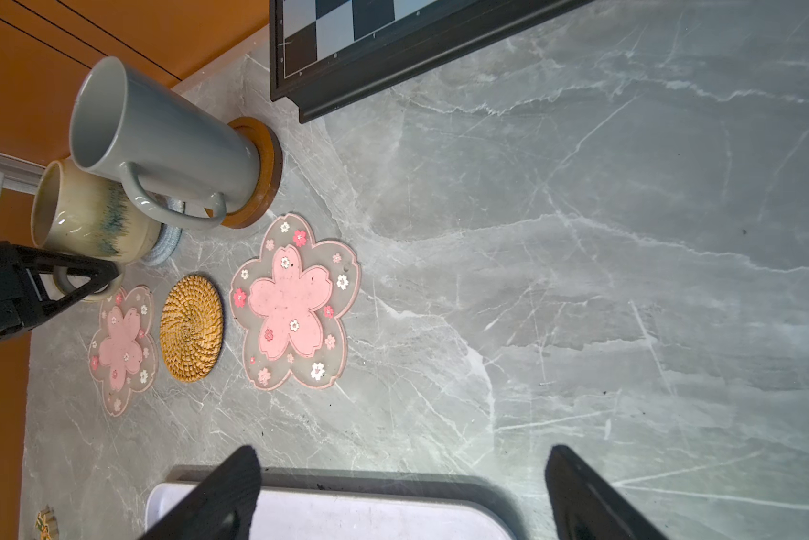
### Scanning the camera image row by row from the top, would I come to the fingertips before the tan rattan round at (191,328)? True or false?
False

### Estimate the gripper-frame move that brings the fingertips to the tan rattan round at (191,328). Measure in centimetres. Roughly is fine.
23 cm to the left, 11 cm down, 22 cm forward

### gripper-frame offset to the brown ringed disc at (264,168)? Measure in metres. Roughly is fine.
0.14 m to the left, 0.04 m up, 0.26 m forward

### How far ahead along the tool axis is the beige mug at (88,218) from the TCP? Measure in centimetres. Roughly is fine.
Around 23 cm

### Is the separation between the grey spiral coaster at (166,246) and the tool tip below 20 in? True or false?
True

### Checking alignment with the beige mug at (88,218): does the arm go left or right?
Left

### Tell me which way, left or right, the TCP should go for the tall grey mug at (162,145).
Left

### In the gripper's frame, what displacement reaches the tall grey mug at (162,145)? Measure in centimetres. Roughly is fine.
18 cm to the left, 6 cm up, 19 cm forward

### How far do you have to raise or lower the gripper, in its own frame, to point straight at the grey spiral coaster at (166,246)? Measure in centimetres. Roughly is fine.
5 cm down

